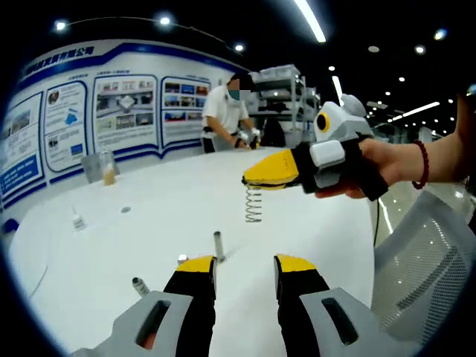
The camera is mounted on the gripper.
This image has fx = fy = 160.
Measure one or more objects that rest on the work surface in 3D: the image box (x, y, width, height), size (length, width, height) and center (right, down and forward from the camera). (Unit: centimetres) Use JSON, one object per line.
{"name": "metal cylinder", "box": [213, 231, 12, 32], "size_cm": [1.2, 0.5, 5.7], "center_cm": [-3.0, 11.1, 23.0]}

